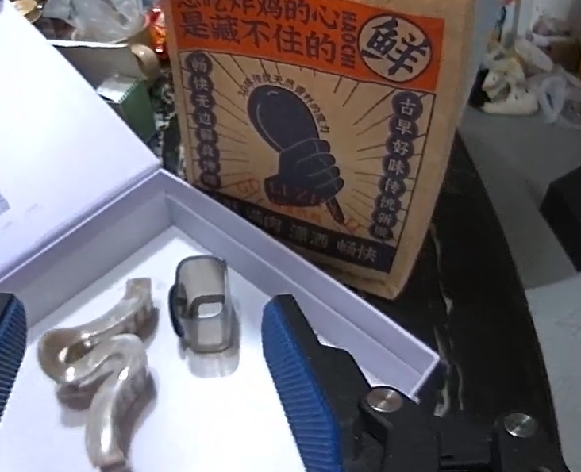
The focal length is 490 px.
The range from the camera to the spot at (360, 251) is 30 cm.
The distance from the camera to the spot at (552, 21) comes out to 168 cm.
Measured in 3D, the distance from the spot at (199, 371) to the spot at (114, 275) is 10 cm.
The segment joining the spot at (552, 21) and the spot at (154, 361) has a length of 206 cm.
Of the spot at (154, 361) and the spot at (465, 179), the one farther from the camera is the spot at (465, 179).
